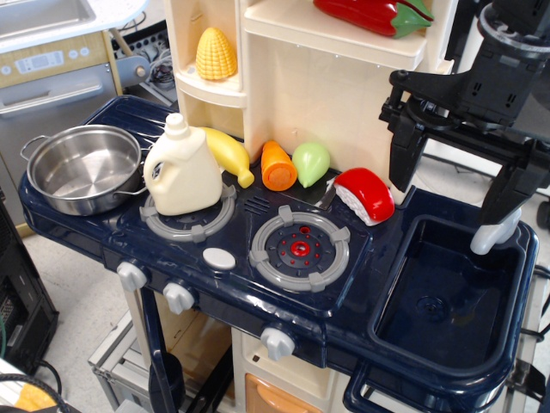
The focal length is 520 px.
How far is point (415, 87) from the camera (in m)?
0.27
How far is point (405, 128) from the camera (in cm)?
27.7
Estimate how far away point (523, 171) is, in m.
0.26
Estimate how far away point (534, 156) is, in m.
0.26
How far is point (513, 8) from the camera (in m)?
0.22
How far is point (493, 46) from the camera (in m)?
0.23
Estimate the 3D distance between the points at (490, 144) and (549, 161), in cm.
2.9
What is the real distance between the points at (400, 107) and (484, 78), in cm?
5.3
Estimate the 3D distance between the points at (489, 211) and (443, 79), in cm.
7.8
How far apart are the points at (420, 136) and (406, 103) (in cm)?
1.9
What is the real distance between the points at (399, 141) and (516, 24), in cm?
8.4
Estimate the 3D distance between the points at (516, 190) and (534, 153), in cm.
2.1
